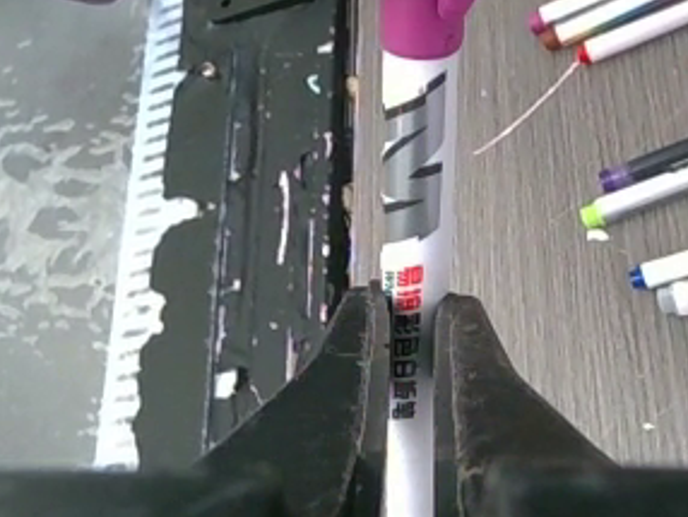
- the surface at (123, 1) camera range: 584mm
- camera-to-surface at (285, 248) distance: 458mm
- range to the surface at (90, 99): 566mm
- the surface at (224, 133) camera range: 500mm
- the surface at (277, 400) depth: 100mm
